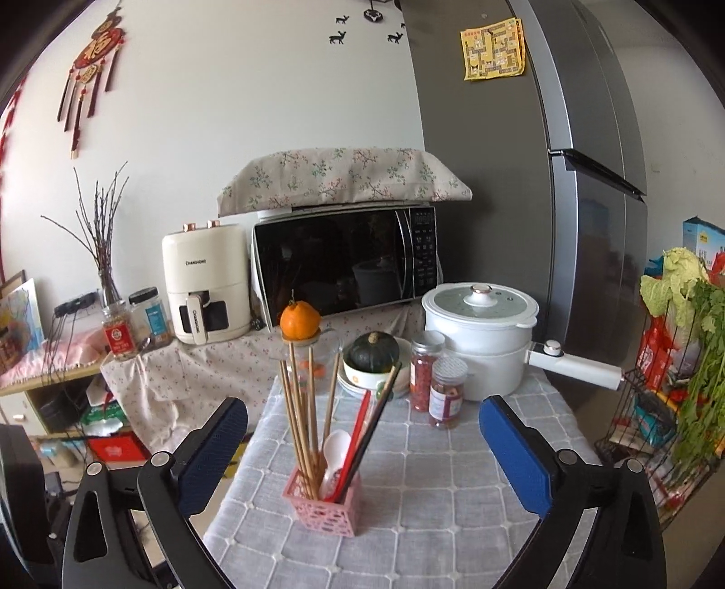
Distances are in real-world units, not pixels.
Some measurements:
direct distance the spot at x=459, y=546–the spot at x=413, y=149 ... 77 centimetres
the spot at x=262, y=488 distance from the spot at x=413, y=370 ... 32 centimetres
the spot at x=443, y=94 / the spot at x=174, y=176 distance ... 93 centimetres
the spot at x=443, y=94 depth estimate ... 68 centimetres
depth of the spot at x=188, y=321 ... 60 centimetres
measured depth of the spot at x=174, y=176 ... 66 centimetres
